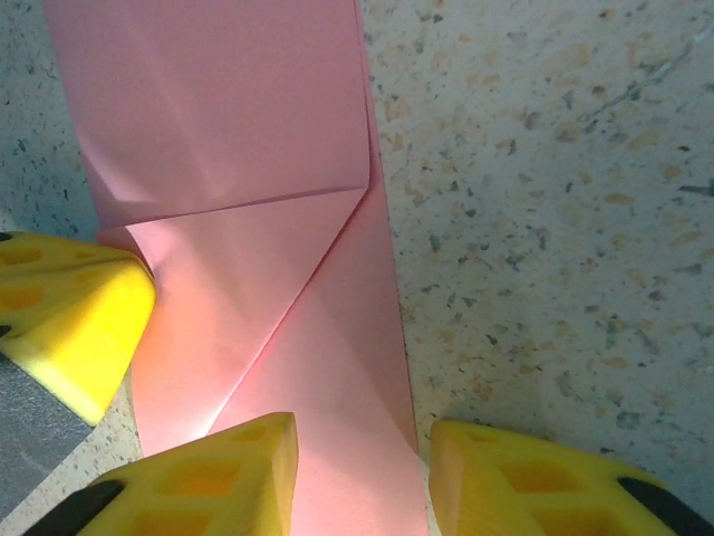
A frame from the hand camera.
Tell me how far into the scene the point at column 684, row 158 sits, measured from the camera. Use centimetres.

From the lens, the point at column 684, row 158 is about 6.3 cm away.

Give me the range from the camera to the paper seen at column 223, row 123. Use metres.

Seen from the camera, the paper seen at column 223, row 123 lies at a depth of 0.105 m.

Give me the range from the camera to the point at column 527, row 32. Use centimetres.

The distance between the lens and the point at column 527, row 32 is 7.1 cm.

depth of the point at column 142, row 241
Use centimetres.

The point at column 142, row 241 has a depth from the camera of 12.9 cm.

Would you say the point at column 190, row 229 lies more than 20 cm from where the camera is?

No

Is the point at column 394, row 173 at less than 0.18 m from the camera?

Yes

